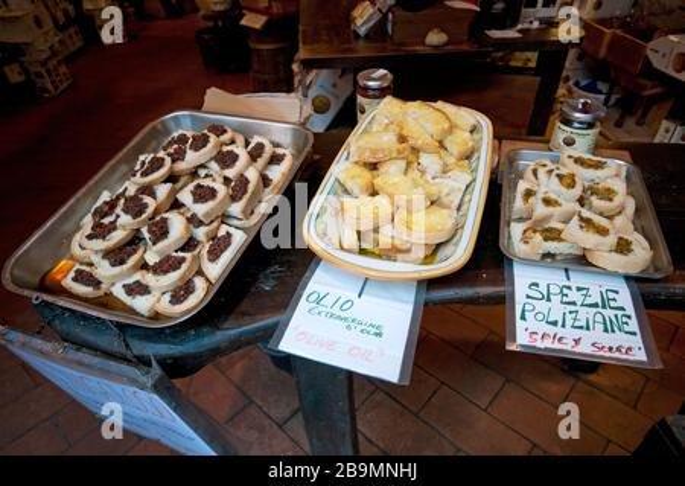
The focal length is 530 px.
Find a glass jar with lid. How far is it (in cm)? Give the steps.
Location: (577, 125)
Edge pixels: (562, 150), (592, 101)
Size in the image = sqrt((592 - 562)^2 + (150 - 101)^2) = 57 px
Actual size: about 10.3 cm
Distance from the camera = focal length * actual size / size in the image = 530 * 10.3 / 57 = 95.8 cm
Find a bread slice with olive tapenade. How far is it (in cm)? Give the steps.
Location: (623, 255)
Edge pixels: (588, 259), (652, 252)
Size in the image = sqrt((652 - 588)^2 + (259 - 252)^2) = 64 px
Actual size: about 9.4 cm
Distance from the camera = focal length * actual size / size in the image = 530 * 9.4 / 64 = 77.8 cm
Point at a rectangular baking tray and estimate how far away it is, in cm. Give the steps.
Location: (445, 250)
Edge pixels: (314, 252), (486, 189)
Size in the image = sqrt((486 - 314)^2 + (252 - 189)^2) = 183 px
Actual size: about 27.3 cm
Distance from the camera = focal length * actual size / size in the image = 530 * 27.3 / 183 = 79.1 cm
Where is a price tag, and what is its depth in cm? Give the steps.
Location: (577, 316)
Edge pixels: (509, 296), (652, 337)
Size in the image = sqrt((652 - 509)^2 + (337 - 296)^2) = 149 px
Actual size: about 21.2 cm
Distance from the camera = focal length * actual size / size in the image = 530 * 21.2 / 149 = 75.4 cm
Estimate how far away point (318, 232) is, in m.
0.836
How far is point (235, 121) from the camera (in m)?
1.174
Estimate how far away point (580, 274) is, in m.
0.811
